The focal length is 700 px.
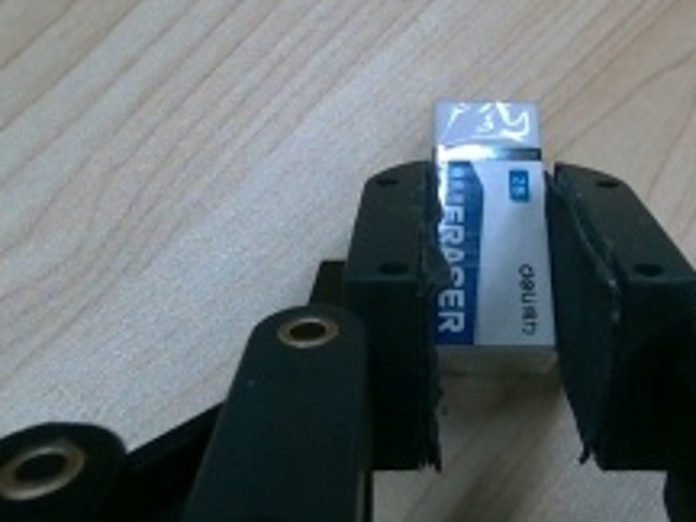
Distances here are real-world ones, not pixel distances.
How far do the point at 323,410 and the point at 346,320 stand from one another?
1.3 centimetres

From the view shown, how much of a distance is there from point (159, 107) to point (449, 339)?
0.236 feet

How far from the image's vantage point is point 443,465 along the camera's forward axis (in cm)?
9.8

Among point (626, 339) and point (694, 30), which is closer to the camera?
point (626, 339)

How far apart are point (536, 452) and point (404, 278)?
4.1 centimetres

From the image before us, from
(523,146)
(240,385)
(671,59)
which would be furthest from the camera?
(671,59)

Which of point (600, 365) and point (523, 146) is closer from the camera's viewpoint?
point (600, 365)

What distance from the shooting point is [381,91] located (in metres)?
0.13

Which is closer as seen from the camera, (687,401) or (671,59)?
(687,401)

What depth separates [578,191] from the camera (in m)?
0.09

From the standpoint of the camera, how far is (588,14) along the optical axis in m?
0.13

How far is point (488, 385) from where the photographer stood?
100mm

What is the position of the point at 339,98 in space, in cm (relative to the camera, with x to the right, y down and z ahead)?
(-0.1, -3.0, 12.7)

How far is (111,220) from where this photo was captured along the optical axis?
11.8cm

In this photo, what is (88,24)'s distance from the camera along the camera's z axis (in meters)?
0.14

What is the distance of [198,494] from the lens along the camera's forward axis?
0.06 metres

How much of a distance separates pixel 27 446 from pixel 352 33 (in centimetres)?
9.5

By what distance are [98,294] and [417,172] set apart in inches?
2.10

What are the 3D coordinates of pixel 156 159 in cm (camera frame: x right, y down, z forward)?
(-3.2, -1.7, 12.3)

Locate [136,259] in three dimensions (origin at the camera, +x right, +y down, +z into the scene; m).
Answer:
(-0.033, 0.000, 0.115)

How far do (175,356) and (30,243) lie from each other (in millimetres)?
31

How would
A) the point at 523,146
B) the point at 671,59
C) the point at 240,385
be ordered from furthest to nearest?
the point at 671,59
the point at 523,146
the point at 240,385

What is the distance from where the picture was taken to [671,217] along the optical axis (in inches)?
4.43
